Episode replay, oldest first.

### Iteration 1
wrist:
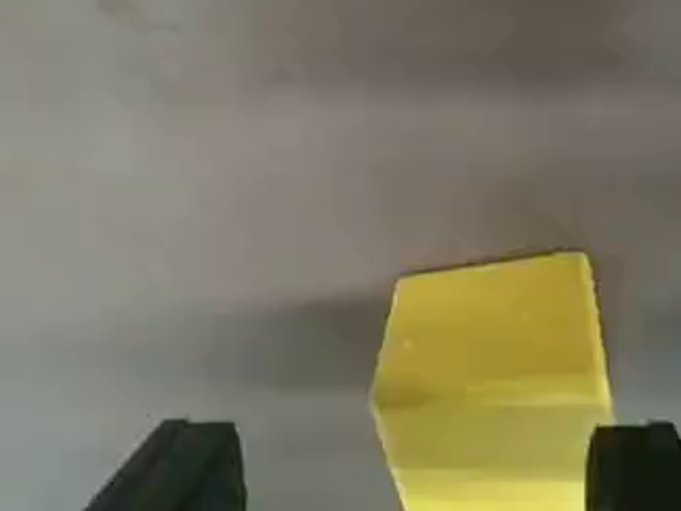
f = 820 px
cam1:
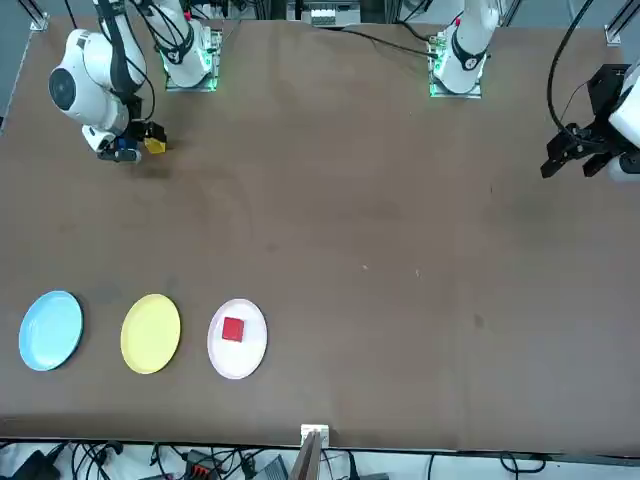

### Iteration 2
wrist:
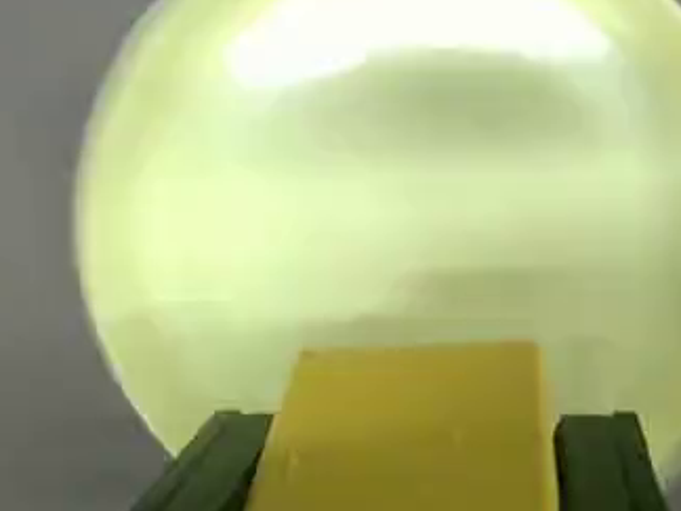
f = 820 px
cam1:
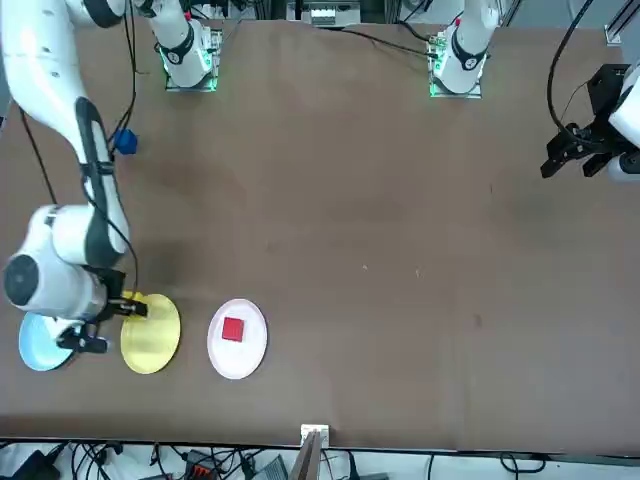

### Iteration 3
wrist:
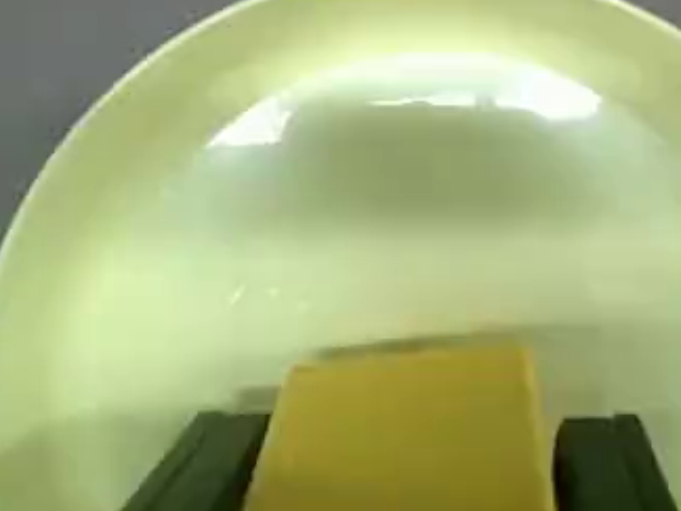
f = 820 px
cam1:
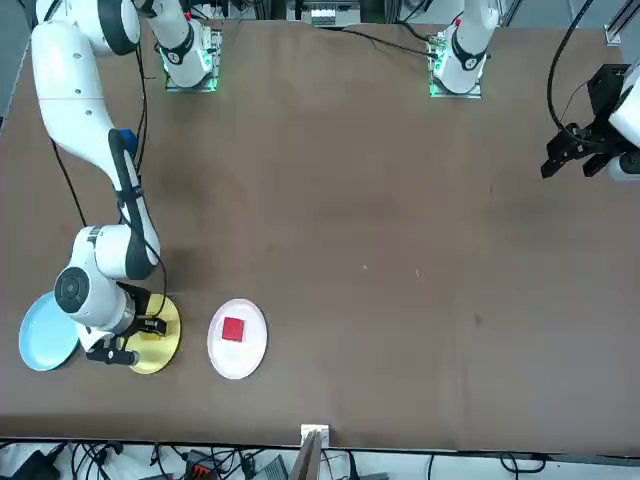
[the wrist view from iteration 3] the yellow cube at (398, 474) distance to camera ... 13 centimeters
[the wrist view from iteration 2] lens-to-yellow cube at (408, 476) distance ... 12 centimeters
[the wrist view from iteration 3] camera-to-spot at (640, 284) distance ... 17 centimeters
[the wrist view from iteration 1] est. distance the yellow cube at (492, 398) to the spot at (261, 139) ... 8 centimeters
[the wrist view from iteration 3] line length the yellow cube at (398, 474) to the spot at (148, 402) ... 8 centimeters
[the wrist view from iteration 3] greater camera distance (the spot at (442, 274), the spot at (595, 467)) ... The spot at (442, 274)
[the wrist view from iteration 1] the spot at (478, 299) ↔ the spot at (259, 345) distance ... 7 centimeters
